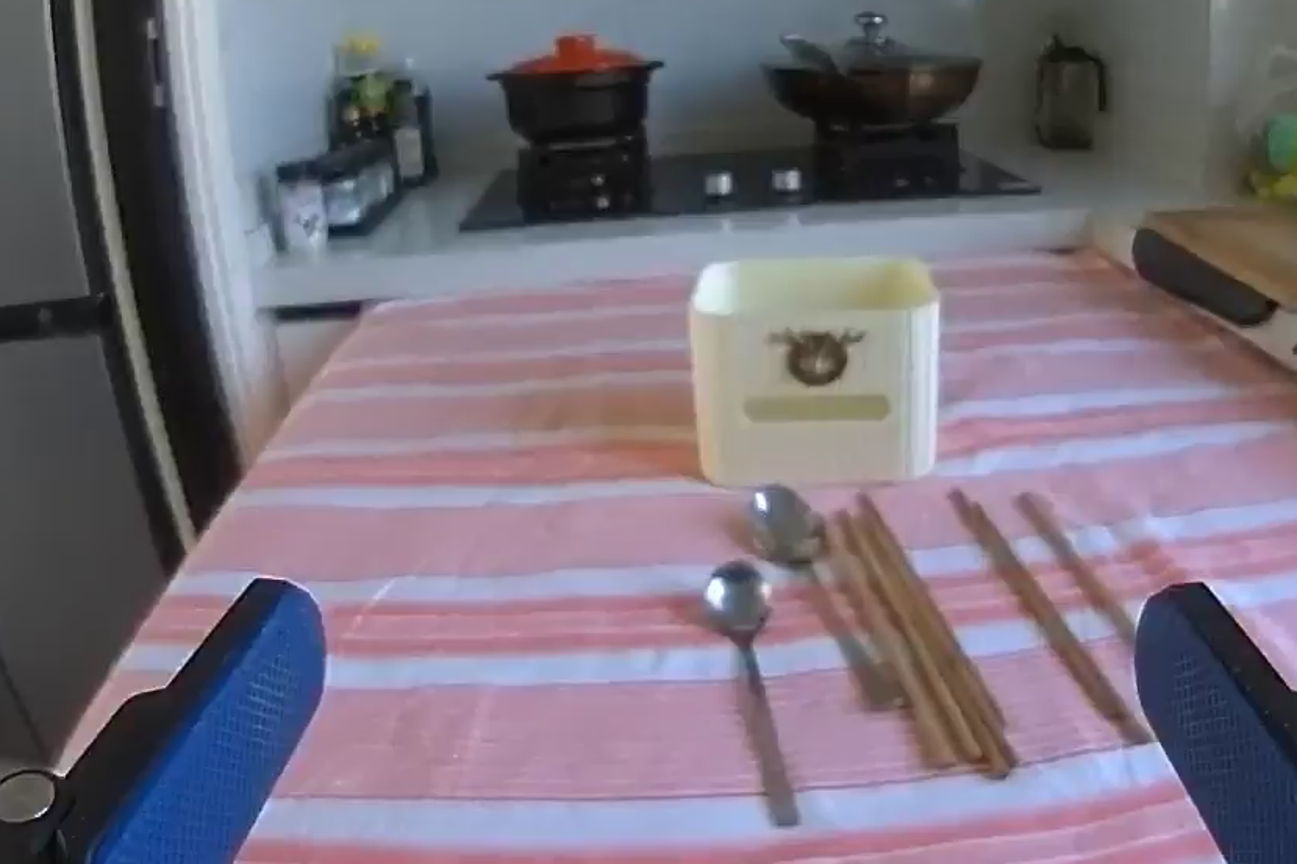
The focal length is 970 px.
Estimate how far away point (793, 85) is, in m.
1.31
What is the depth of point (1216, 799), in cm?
8.3
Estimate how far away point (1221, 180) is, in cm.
122.8
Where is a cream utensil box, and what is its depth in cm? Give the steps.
Position in the image: (816, 361)
Opposite edges: (694, 375), (938, 368)
Span in pixels = √((938 - 694)² + (375 - 368)²) = 244 px
True span ≈ 15.8 cm
Distance = focal length × true span / span in pixels = 970 × 15.8 / 244 = 62.8 cm
